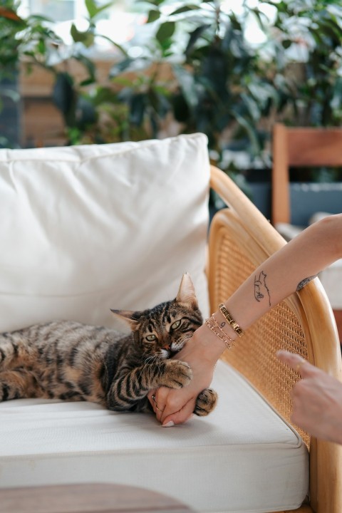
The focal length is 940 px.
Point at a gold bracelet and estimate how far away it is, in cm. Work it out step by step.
Location: (219, 332)
Edges: (207, 318), (231, 347)
Size in pixels = sqrt((231 - 207)**2 + (347 - 318)**2) = 38 px
Actual size ~ 5.7 cm
Distance from the camera = focal length * actual size / size in pixels = 940 * 5.7 / 38 = 141.0 cm
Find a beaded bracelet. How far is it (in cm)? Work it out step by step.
Location: (231, 320)
Edges: (219, 304), (241, 335)
Size in pixels = sqrt((241 - 219)**2 + (335 - 304)**2) = 38 px
Actual size ~ 5.8 cm
Distance from the camera = focal length * actual size / size in pixels = 940 * 5.8 / 38 = 143.5 cm
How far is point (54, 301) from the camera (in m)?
1.686
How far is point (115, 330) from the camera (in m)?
1.675
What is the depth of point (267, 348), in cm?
158.3
